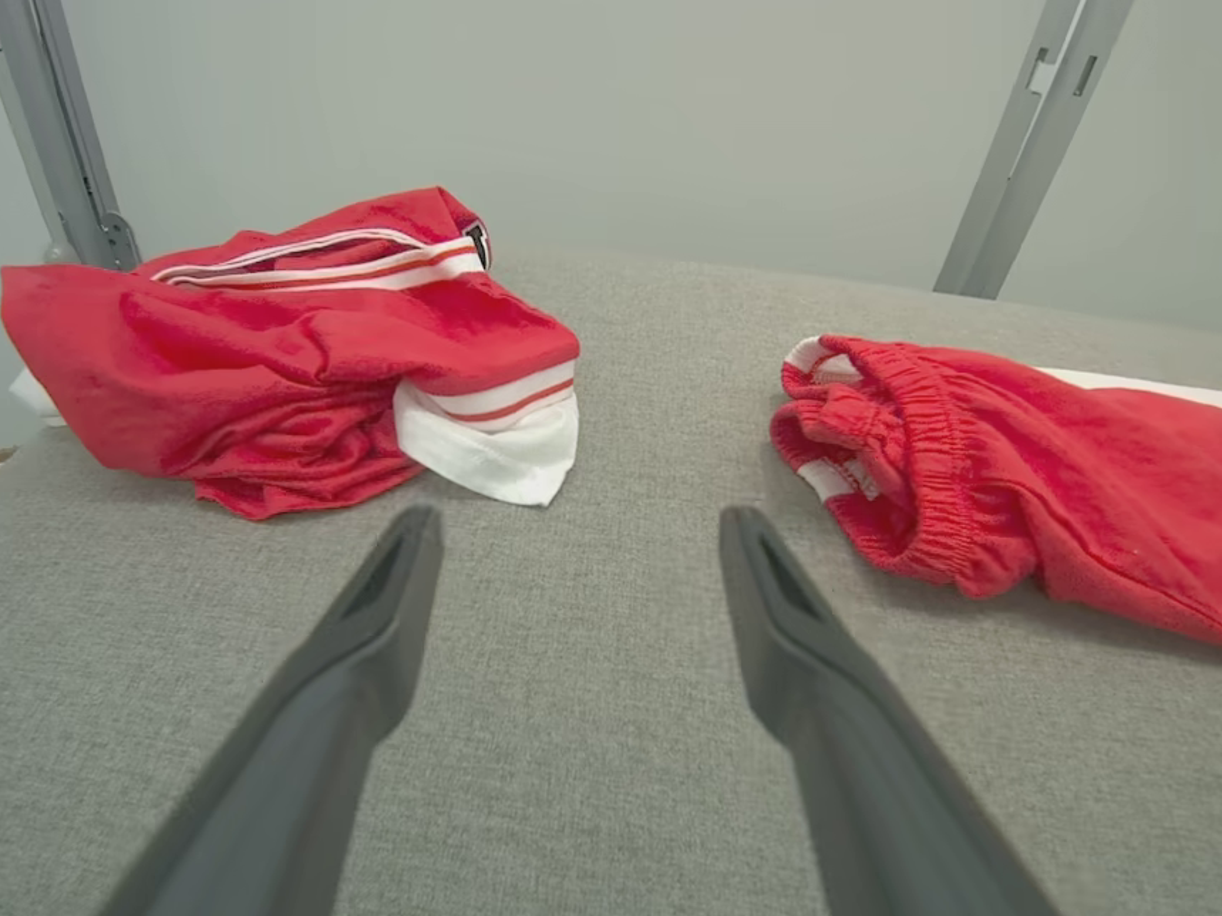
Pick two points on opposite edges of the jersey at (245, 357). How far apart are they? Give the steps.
Real span: about 20.3 cm
Edges: (24, 368), (578, 342)
Apparent span = sqrt((578 - 24)^2 + (368 - 342)^2) = 555 px
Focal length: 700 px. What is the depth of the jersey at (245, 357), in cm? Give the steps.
Distance from the camera = focal length * real span / apparent span = 700 * 20.3 / 555 = 25.6 cm
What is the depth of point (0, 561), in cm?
24.8
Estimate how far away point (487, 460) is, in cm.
26.3
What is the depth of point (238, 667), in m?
0.22
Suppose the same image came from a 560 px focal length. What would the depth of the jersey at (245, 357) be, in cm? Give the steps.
Distance from the camera = focal length * real span / apparent span = 560 * 20.3 / 555 = 20.5 cm
